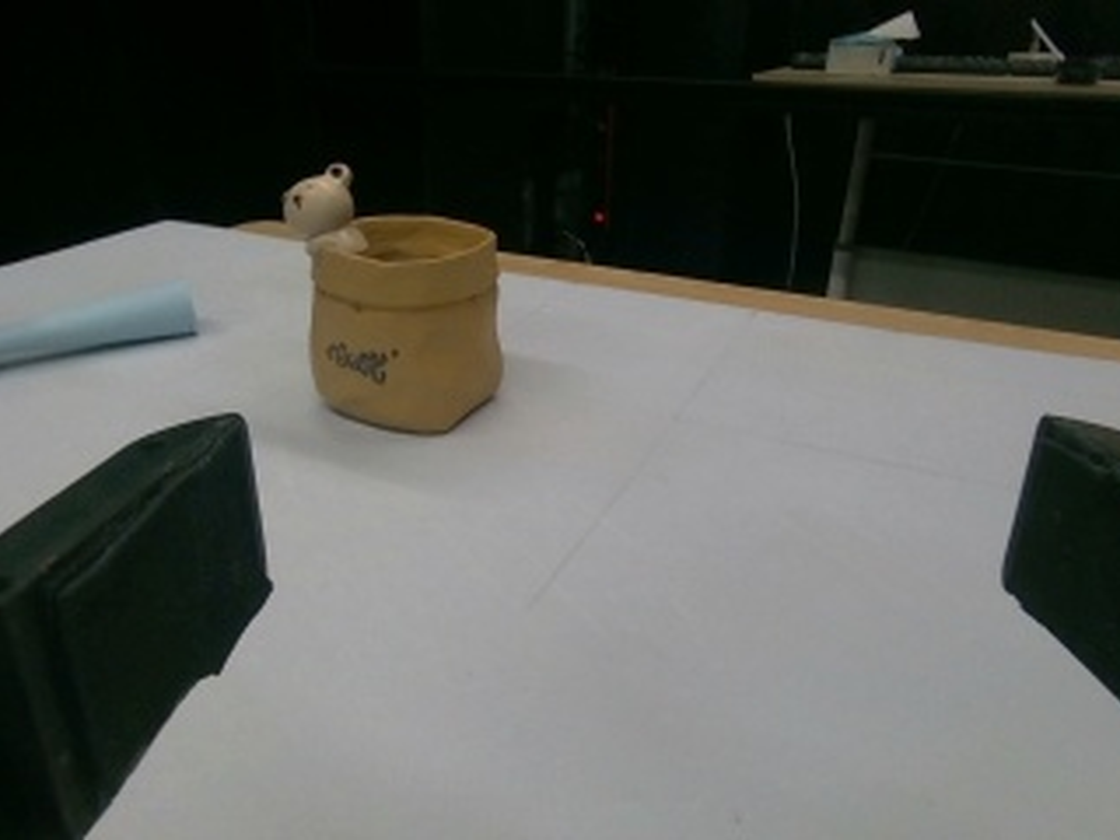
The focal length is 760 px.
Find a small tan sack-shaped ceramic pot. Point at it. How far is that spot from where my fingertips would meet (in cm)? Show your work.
Where the fingertips would meet: at (629, 464), depth ~ 11.2 cm
Small tan sack-shaped ceramic pot: at (407, 355), depth ~ 30.5 cm
Forward = object depth - fingertip depth = 30.5 - 11.2 = 19.3 cm
Right of the fingertips ~ -7.3 cm
Down from the fingertips ~ -3.2 cm
Distance = sqrt(forward**2 + right**2 + down**2) = sqrt(19.3**2 + (-7.3)**2 + (-3.2)**2) = 20.9 cm
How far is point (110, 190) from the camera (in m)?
1.252
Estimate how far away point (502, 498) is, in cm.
28.1
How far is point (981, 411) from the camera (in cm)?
33.9
